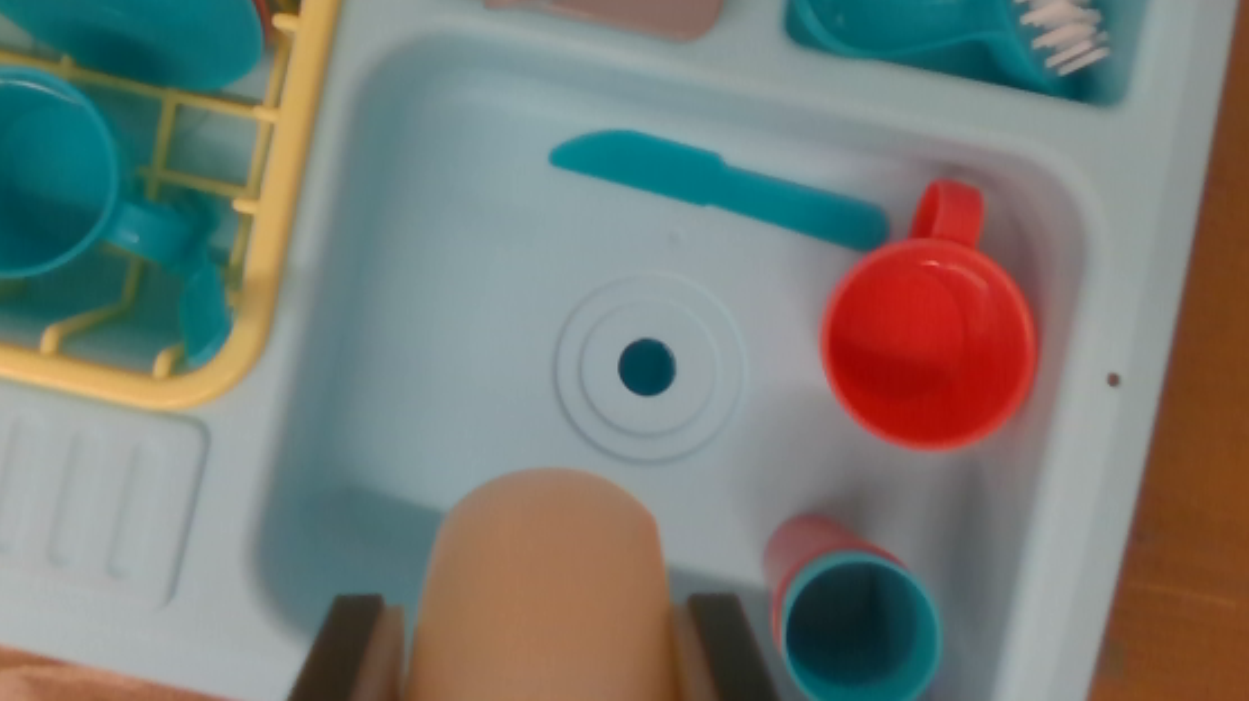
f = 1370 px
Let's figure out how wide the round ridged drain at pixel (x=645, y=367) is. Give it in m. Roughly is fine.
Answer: 0.06 meters.
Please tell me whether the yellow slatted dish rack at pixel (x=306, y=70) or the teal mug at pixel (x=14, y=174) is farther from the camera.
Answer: The teal mug.
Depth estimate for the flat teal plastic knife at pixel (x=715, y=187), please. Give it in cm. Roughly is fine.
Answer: 43 centimeters.
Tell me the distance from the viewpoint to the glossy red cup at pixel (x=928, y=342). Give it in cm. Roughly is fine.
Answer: 42 centimeters.
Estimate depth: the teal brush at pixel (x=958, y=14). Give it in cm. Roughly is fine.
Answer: 38 centimeters.
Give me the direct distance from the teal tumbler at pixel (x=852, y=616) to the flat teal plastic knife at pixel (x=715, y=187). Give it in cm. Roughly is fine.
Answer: 14 centimeters.
